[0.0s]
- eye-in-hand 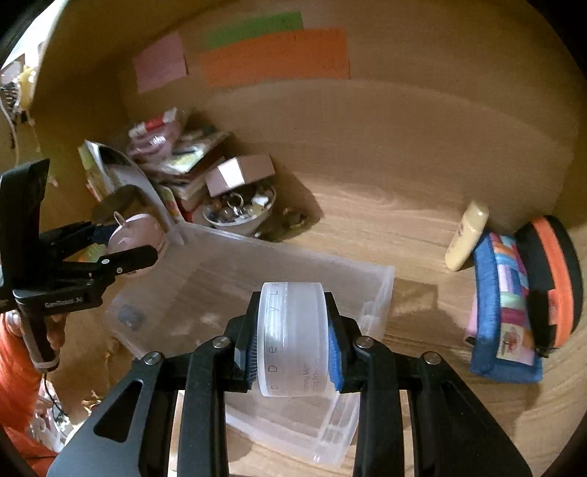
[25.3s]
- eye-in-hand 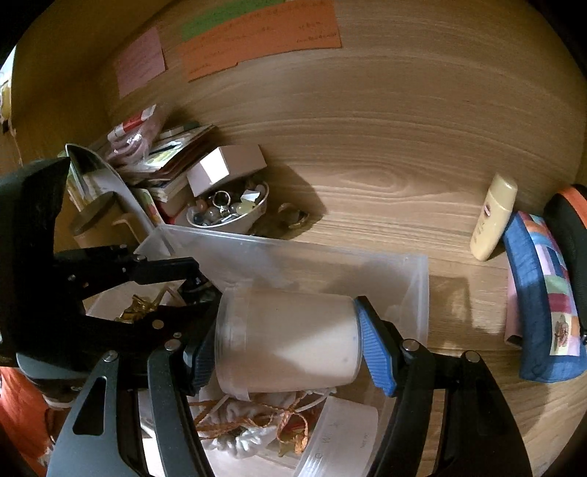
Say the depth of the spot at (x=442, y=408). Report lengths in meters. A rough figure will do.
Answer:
0.11 meters
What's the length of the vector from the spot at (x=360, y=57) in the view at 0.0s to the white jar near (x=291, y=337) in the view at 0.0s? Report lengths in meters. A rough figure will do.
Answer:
0.26 meters
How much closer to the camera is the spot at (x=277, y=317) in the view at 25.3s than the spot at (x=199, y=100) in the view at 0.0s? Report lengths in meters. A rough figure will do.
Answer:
0.18 meters
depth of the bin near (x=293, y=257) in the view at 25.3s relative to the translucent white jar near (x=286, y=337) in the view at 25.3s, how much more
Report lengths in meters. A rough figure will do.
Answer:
0.07 meters
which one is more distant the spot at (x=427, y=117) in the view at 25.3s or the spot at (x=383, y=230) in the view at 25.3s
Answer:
The spot at (x=383, y=230) in the view at 25.3s
